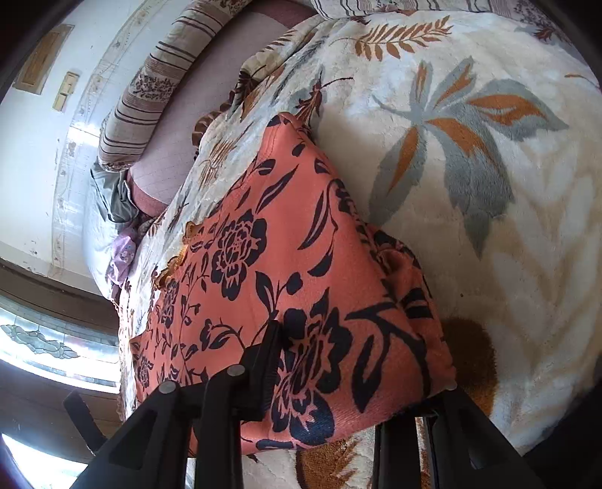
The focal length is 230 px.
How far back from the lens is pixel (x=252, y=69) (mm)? 367 millimetres, roughly.
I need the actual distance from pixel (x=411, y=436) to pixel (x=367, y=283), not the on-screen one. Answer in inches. 2.3 inches or so.
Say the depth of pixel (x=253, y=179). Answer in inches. Maybe 8.1 inches.
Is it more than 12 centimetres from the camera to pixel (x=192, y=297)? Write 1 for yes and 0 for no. 1
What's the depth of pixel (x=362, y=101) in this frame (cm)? It's about 16.1 centimetres away.
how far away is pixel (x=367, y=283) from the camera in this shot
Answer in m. Approximately 0.085 metres.
